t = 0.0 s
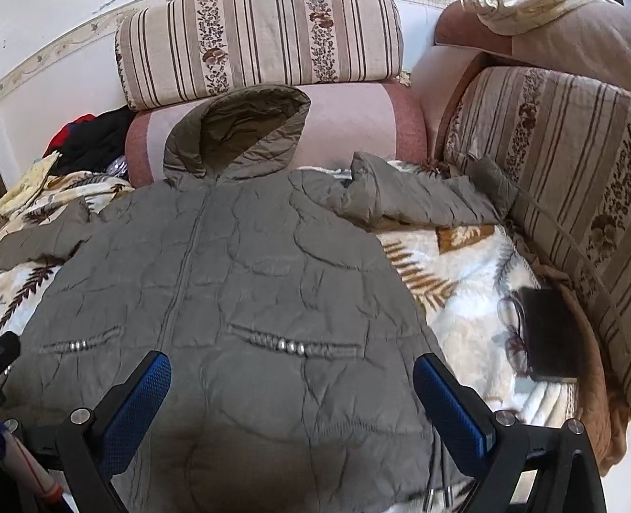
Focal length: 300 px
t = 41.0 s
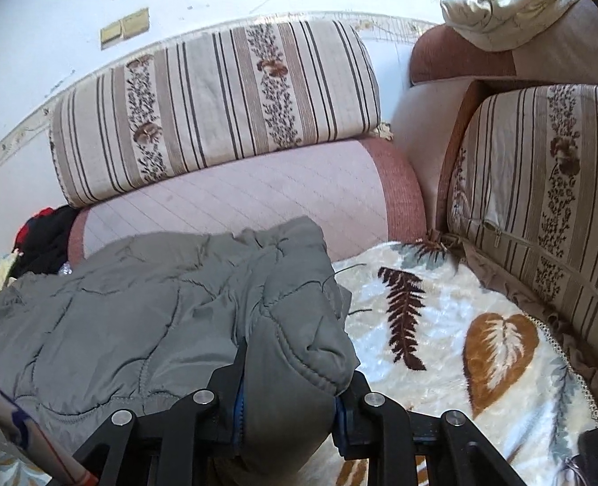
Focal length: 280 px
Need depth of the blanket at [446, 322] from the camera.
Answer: 11.6 in
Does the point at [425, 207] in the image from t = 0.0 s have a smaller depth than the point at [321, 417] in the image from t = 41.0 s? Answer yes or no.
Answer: no
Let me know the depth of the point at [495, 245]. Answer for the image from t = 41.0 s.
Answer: 14.3 in
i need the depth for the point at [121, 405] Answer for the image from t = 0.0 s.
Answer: 2.6 in
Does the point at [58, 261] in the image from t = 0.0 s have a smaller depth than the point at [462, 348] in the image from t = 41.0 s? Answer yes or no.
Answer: no
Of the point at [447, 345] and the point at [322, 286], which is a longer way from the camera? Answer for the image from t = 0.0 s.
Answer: the point at [322, 286]
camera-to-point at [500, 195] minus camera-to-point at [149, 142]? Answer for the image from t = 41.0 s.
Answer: -4.8 in
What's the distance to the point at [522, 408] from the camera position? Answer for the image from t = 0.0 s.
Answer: 8.5 in
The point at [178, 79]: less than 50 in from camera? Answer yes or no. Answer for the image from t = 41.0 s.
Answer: yes
